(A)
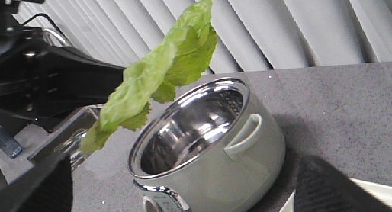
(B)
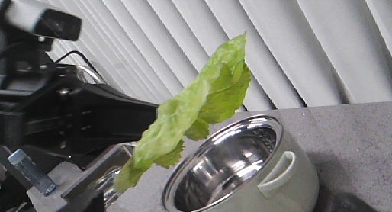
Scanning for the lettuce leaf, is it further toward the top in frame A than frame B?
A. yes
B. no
A
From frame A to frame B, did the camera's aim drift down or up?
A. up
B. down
A
